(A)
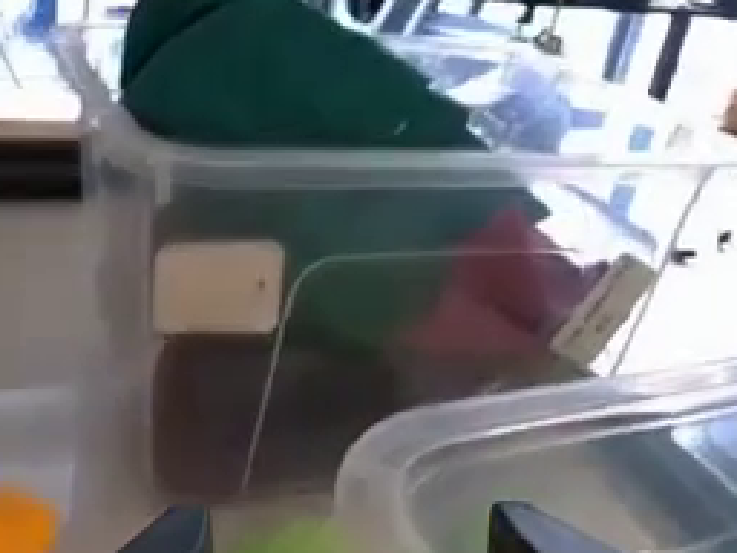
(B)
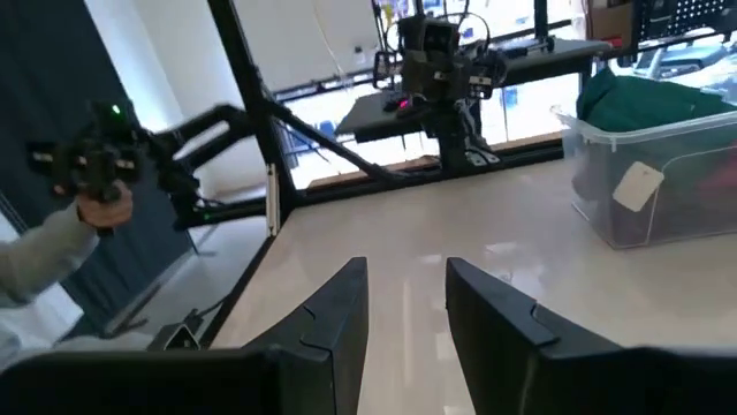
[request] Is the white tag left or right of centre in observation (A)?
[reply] left
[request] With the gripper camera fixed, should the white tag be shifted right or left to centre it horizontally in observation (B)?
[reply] left
